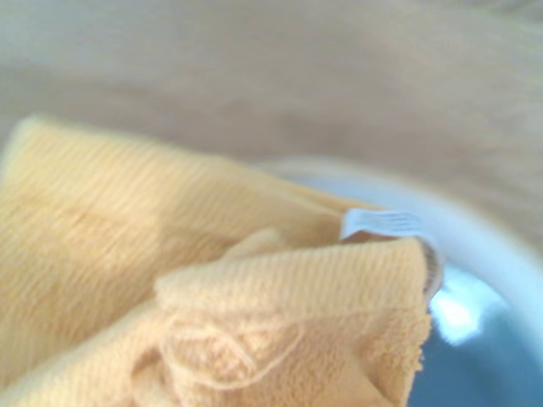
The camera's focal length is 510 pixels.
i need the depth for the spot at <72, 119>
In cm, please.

I'd say 17.7 cm.

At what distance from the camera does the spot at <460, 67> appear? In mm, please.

I'd say 203 mm.

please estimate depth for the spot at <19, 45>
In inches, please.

That's 7.0 in.

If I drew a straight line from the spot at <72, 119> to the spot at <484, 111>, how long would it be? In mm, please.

About 156 mm apart.

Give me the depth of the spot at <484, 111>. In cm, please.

Somewhere near 20.3 cm.

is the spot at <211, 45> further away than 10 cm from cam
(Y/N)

Y

